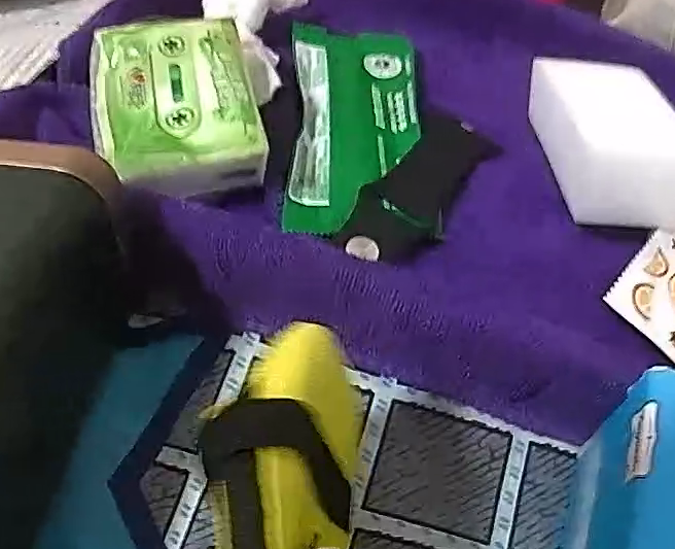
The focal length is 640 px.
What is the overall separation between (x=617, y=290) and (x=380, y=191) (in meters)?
0.086

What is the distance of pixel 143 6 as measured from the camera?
26.1 centimetres

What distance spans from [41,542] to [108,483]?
0.083 ft

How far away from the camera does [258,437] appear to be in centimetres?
11.9

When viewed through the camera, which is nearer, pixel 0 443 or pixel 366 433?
pixel 0 443

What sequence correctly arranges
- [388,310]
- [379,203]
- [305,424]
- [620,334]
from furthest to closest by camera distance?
[379,203] > [620,334] > [388,310] > [305,424]

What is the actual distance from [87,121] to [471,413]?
16.5 cm

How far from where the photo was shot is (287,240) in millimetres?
166

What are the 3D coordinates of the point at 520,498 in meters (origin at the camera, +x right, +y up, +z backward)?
(0.053, -0.061, -0.167)

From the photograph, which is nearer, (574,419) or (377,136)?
(574,419)

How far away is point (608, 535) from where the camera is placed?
121 millimetres

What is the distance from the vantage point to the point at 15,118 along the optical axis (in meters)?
0.202

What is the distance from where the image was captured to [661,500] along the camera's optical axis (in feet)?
0.364

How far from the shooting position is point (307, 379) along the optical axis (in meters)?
0.134

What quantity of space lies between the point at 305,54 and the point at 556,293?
149 mm

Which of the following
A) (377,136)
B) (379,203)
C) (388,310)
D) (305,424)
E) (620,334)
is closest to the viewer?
(305,424)

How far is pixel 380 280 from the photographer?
0.160 m

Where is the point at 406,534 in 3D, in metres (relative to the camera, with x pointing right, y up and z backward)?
(0.019, -0.068, -0.157)

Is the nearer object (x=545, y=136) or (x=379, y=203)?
(x=379, y=203)

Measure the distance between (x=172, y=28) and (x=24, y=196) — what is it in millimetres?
105

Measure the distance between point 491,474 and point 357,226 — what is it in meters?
0.089

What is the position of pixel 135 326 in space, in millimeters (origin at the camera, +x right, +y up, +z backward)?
(-63, -15, -191)

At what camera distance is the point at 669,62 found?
0.886ft
